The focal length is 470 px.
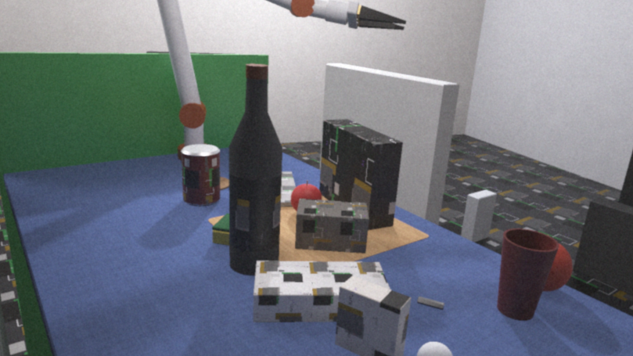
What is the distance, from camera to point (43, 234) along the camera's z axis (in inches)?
30.92

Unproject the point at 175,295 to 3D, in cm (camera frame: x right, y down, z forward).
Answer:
(-19.1, 15.9, 63.7)

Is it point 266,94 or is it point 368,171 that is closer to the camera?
point 266,94

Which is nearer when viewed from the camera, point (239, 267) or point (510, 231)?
point (510, 231)

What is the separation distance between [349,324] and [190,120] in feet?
2.578

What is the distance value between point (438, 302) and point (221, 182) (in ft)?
1.940

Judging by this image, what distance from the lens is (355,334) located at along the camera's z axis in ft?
1.755

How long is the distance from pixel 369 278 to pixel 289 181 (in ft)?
1.569

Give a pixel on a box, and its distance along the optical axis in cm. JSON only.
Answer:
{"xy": [361, 169], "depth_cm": 86.3}

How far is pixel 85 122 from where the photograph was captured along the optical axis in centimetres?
111.7

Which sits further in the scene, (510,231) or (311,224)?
(311,224)

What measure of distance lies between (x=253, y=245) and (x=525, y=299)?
376 millimetres

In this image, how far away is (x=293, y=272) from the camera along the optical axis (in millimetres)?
631

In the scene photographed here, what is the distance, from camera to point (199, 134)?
3.926ft

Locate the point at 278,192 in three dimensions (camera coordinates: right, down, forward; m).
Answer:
(-0.055, 0.020, 0.674)

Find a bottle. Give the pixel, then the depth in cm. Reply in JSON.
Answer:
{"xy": [254, 180], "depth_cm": 64.5}

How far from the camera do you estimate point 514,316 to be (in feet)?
2.038

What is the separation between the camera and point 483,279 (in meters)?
0.719

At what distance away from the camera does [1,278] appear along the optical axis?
6.058 feet
